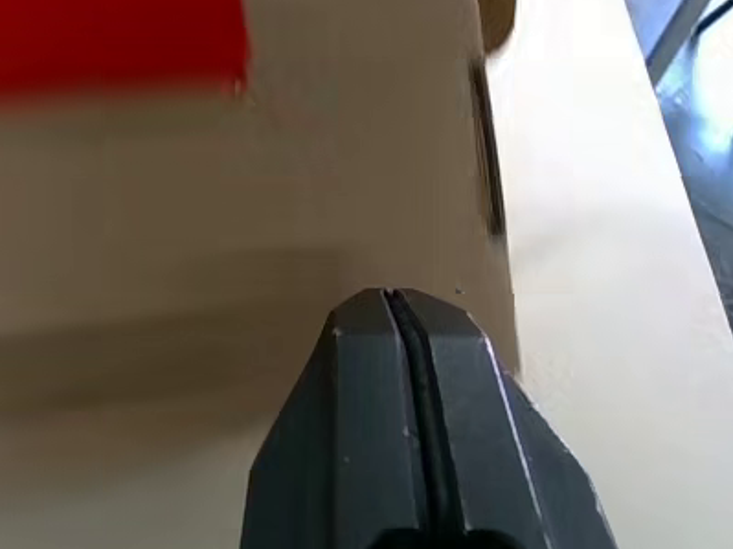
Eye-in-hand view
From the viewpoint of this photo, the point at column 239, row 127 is 10.4 centimeters away.
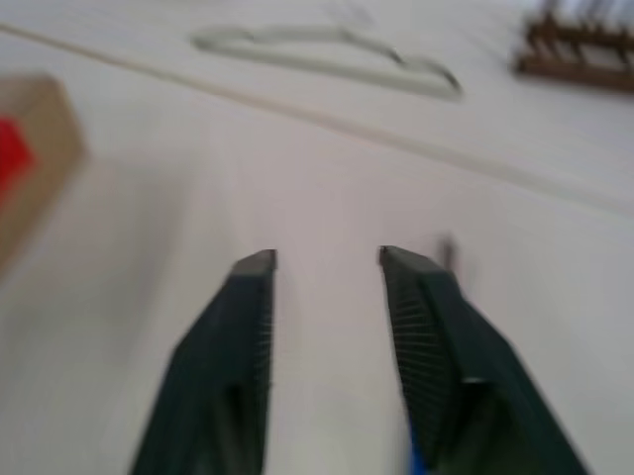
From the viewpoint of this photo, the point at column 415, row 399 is 7.3 centimeters away.
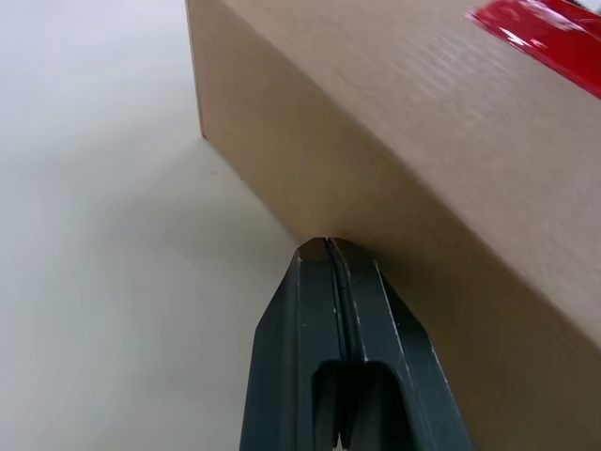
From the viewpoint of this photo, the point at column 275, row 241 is 12.1 centimeters away.
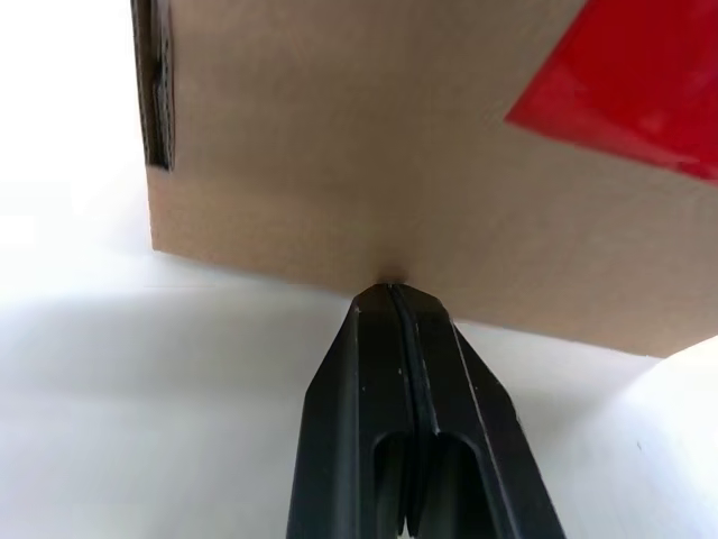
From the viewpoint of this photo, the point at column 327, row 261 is 8.7 centimeters away.
